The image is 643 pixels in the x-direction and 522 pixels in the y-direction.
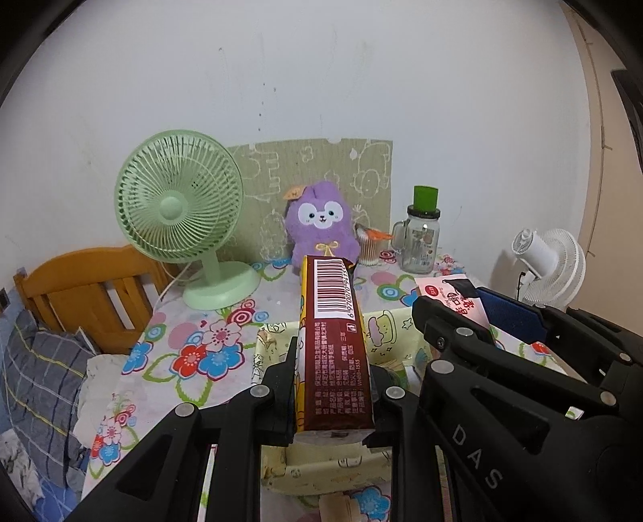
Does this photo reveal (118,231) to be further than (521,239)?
No

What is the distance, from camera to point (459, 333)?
0.084 metres

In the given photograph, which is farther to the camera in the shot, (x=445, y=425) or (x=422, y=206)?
(x=422, y=206)

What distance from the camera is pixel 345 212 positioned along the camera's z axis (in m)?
0.496

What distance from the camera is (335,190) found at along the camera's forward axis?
515 millimetres

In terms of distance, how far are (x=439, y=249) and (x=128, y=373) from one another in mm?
755

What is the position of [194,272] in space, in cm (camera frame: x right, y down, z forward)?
(-31.7, -2.0, 54.8)

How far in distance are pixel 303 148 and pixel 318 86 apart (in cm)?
15.5

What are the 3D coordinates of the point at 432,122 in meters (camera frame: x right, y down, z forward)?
(0.268, -0.391, 0.480)

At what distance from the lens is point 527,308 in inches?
3.83

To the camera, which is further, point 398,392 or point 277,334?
point 277,334

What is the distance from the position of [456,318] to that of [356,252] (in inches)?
16.10

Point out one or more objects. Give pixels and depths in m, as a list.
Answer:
- pale yellow fabric box (322, 467): 0.121 m
- green lid (426, 199): 0.445 m
- green desk fan (181, 217): 0.302 m
- wipes pack (453, 296): 0.130 m

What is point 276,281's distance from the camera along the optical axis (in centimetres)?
51.3

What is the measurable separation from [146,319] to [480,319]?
78.8 cm

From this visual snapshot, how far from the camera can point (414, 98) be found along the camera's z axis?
44.4 cm

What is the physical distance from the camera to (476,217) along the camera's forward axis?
0.626 meters

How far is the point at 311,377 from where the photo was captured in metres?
0.068
